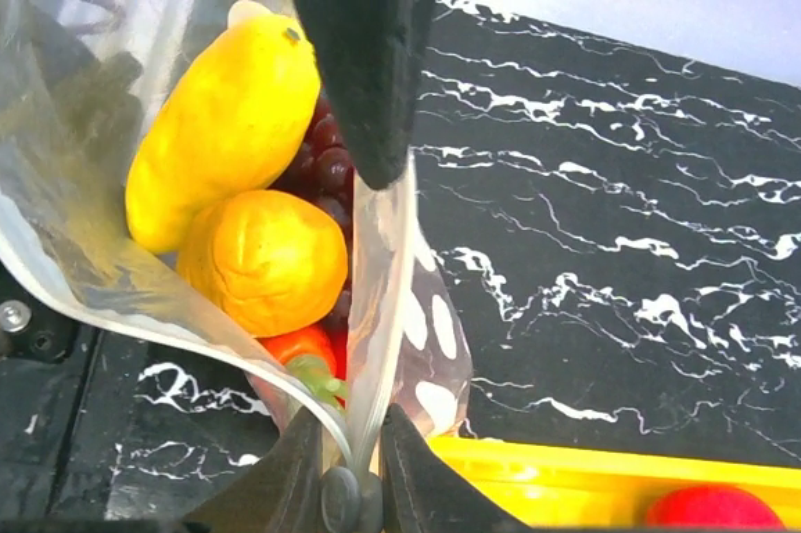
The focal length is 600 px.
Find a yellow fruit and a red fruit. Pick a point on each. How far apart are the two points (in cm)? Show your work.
Yellow fruit: at (262, 252), depth ≈ 22.4 cm
Red fruit: at (707, 506), depth ≈ 33.4 cm
Offset across the image ≈ 26.3 cm
Depth offset = 33.4 − 22.4 = 11.0 cm
Total distance = √(offset across the image² + depth offset²) = √(26.3² + 11.0²) = 28.5 cm
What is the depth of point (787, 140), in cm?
52.8
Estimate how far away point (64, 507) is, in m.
0.343
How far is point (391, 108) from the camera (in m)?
0.126
